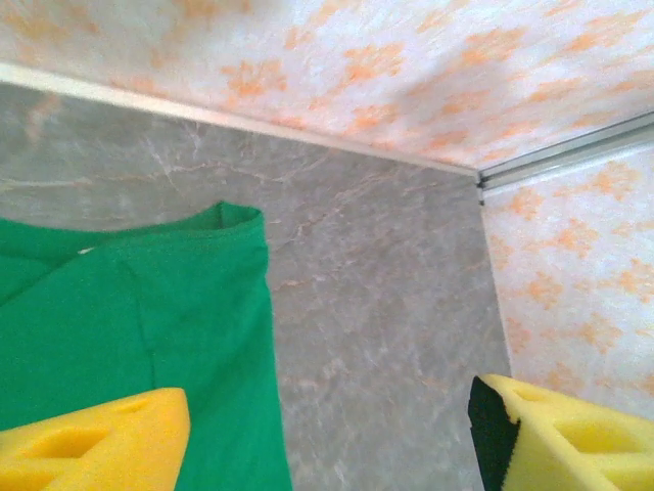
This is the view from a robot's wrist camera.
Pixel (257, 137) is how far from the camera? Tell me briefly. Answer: About 347 mm.
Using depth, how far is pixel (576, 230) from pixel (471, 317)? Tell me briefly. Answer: My estimate is 231 mm.
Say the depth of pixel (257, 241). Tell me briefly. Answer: The camera is 321 mm from pixel (257, 241).
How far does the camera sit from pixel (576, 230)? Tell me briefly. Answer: About 600 mm.
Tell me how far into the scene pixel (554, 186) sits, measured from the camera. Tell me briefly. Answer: 622 mm from the camera.
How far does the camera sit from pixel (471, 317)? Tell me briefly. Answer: Roughly 530 mm from the viewpoint.
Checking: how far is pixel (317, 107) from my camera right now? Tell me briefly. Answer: The camera is 373 mm from pixel (317, 107).
